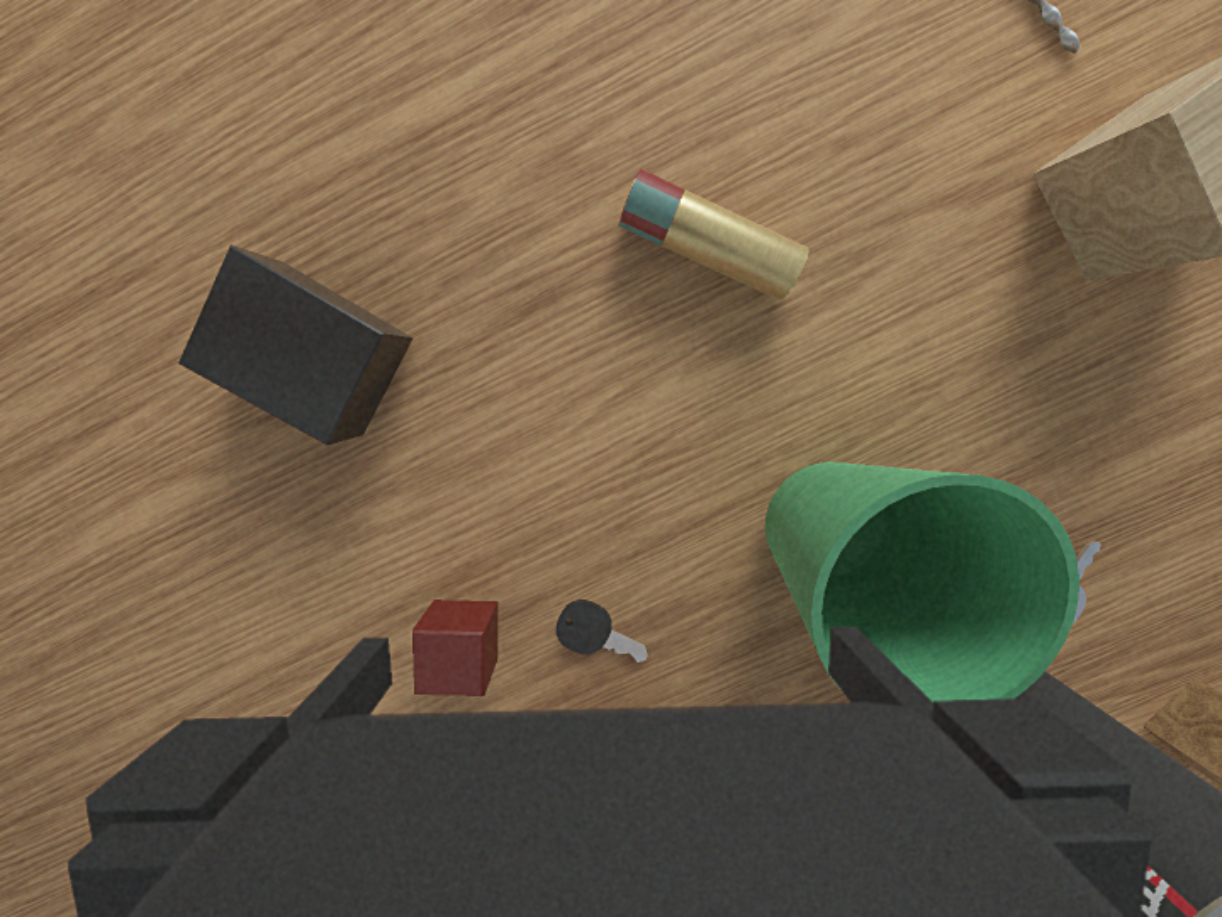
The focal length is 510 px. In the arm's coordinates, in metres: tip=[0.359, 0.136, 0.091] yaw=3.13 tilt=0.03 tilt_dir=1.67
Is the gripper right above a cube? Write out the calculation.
Cube: pixel (455, 647)
Going straight down, the gripper lands at: (606, 513)
Offset right in the image ~ -0.061 m
Offset up in the image ~ -0.047 m
Image right, in the arm's axes = (cos(yaw), sin(yaw)) = (cos(3.13), sin(3.13)) = (-1.000, 0.012)
Image up, in the arm's axes = (-sin(yaw), cos(yaw)) = (-0.012, -1.000)
Move = offset right * image right + offset up * image up = -0.061 * (-1.000, 0.012) + (-0.047) * (-0.012, -1.000) = (0.062, 0.046) m
Goal = tip + move = (0.359, 0.136) + (0.062, 0.046) = (0.421, 0.182) m
Length of the move = sqrt(0.062**2 + 0.046**2) = 0.077 m
Lined up (within 0.02 m)? 0.077 >= 0.02, so no
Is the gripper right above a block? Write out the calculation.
Block: pixel (294, 347)
Going straight down, the gripper lands at: (606, 513)
Offset right in the image ~ -0.110 m
Offset up in the image ~ 0.073 m
Image right, in the arm's axes = (cos(yaw), sin(yaw)) = (cos(3.13), sin(3.13)) = (-1.000, 0.012)
Image up, in the arm's axes = (-sin(yaw), cos(yaw)) = (-0.012, -1.000)
Move = offset right * image right + offset up * image up = -0.110 * (-1.000, 0.012) + 0.073 * (-0.012, -1.000) = (0.109, -0.074) m
Goal = tip + move = (0.359, 0.136) + (0.109, -0.074) = (0.468, 0.062) m
Length of the move = sqrt(0.109**2 + (-0.074)**2) = 0.132 m
Lined up (within 0.02 m)? 0.132 >= 0.02, so no
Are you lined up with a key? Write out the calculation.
Key: pixel (593, 630)
Going straight down, the gripper lands at: (606, 513)
Offset right in the image ~ -0.007 m
Offset up in the image ~ -0.055 m
Image right, in the arm's axes = (cos(yaw), sin(yaw)) = (cos(3.13), sin(3.13)) = (-1.000, 0.012)
Image up, in the arm's axes = (-sin(yaw), cos(yaw)) = (-0.012, -1.000)
Move = offset right * image right + offset up * image up = -0.007 * (-1.000, 0.012) + (-0.055) * (-0.012, -1.000) = (0.008, 0.055) m
Goal = tip + move = (0.359, 0.136) + (0.008, 0.055) = (0.367, 0.191) m
Length of the move = sqrt(0.008**2 + 0.055**2) = 0.056 m
Lined up (within 0.02 m)? 0.056 >= 0.02, so no
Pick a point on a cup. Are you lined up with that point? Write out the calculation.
Cup: pixel (929, 573)
Going straight down, the gripper lands at: (606, 513)
Offset right in the image ~ 0.125 m
Offset up in the image ~ -0.018 m
Image right, in the arm's axes = (cos(yaw), sin(yaw)) = (cos(3.13), sin(3.13)) = (-1.000, 0.012)
Image up, in the arm's axes = (-sin(yaw), cos(yaw)) = (-0.012, -1.000)
Move = offset right * image right + offset up * image up = 0.125 * (-1.000, 0.012) + (-0.018) * (-0.012, -1.000) = (-0.125, 0.019) m
Goal = tip + move = (0.359, 0.136) + (-0.125, 0.019) = (0.234, 0.155) m
Length of the move = sqrt((-0.125)**2 + 0.019**2) = 0.126 m
Lined up (within 0.02 m)? 0.126 >= 0.02, so no
